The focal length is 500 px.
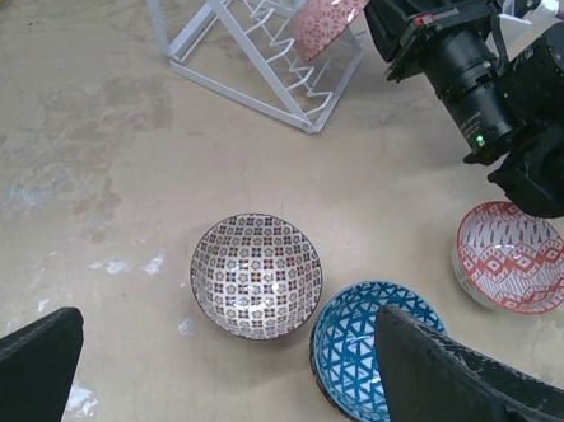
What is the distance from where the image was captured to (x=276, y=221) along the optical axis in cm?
45.3

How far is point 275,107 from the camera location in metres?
0.594

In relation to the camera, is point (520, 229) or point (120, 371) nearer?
point (120, 371)

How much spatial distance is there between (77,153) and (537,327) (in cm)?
51.5

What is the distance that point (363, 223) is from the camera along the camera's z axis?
0.539 m

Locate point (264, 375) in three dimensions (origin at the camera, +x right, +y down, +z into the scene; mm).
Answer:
(-16, 150, 443)

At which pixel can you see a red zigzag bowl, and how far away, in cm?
(513, 254), 53.4 cm

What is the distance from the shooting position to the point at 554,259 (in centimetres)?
50.6

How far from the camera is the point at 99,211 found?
1.609ft

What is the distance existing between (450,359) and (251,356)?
36.9 cm

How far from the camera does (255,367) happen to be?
445 mm

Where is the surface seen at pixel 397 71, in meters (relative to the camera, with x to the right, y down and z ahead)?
(0.112, -0.135, 0.493)

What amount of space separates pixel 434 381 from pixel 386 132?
1.730ft

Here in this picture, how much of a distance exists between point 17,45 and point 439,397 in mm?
628

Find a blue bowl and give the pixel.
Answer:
(369, 346)

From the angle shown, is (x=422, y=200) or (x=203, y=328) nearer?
(x=203, y=328)

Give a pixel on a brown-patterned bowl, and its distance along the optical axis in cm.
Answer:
(256,275), 47.6 cm

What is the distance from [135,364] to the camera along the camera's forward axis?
1.402 ft

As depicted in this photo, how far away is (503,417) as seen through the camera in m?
0.076

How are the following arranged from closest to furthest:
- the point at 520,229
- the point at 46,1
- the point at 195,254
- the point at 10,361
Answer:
the point at 10,361 < the point at 195,254 < the point at 520,229 < the point at 46,1
